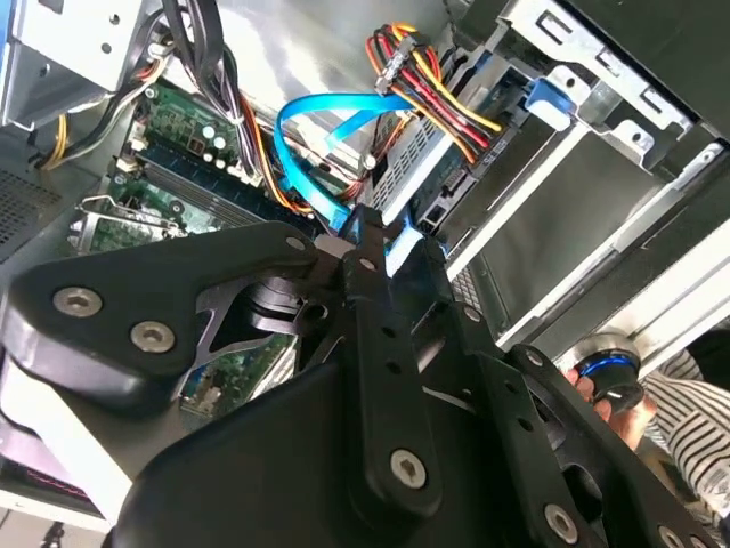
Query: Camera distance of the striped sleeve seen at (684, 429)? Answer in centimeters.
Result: 69.8cm
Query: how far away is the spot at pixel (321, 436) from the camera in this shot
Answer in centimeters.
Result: 7.0cm
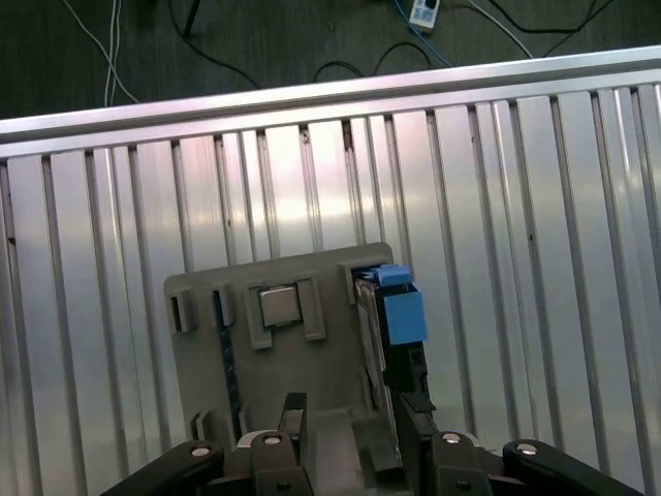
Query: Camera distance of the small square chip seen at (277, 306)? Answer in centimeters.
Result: 35.8cm
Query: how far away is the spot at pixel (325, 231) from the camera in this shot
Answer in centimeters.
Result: 38.0cm
